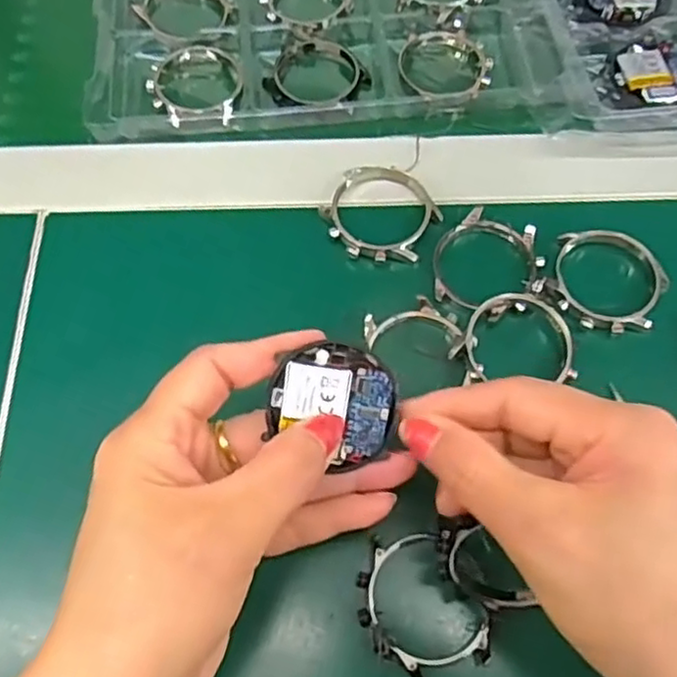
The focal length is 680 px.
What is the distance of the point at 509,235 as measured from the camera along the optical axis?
31.6 centimetres

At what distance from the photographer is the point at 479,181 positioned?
12.96 inches

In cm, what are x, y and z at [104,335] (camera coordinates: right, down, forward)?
(-10.5, -0.2, 30.3)

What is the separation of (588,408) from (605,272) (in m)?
0.14

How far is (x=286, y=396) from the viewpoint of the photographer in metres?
0.22

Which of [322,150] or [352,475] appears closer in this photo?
[352,475]

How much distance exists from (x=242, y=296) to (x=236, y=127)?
0.327ft

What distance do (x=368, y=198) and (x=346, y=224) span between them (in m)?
0.02

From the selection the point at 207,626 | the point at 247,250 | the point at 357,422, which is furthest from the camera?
the point at 247,250

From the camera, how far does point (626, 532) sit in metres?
0.18

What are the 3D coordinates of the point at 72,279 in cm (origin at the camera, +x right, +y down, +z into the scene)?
(-12.2, -2.7, 31.1)

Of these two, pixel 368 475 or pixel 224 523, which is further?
pixel 368 475

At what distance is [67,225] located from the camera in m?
0.32

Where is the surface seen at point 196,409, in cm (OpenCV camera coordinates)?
(-4.4, 2.2, 21.2)

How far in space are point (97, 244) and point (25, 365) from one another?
6.5 cm

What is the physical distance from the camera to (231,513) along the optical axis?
0.19 m

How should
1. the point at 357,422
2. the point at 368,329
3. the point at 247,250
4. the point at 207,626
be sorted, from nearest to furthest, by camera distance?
1. the point at 207,626
2. the point at 357,422
3. the point at 368,329
4. the point at 247,250

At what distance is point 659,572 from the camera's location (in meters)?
0.18

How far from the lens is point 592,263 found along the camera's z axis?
12.29 inches

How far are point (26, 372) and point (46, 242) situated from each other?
6.6 cm

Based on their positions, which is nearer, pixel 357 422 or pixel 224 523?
pixel 224 523

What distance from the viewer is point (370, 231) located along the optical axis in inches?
12.50

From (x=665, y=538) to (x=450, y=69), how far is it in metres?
0.28
